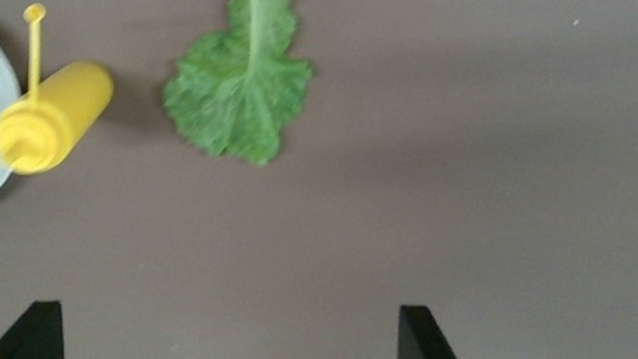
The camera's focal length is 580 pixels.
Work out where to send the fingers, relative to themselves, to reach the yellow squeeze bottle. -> 0.129 metres to the left, 0.026 metres up and 0.184 metres forward.
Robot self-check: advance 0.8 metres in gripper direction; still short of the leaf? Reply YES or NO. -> NO
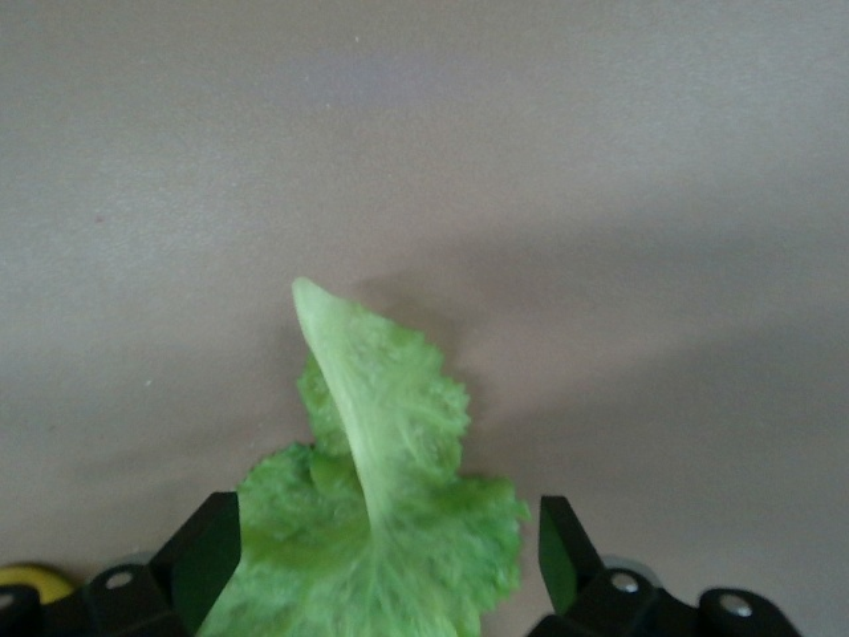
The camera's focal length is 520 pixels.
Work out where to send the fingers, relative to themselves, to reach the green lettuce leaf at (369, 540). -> 0.009 metres to the left, 0.015 metres down and 0.007 metres forward.
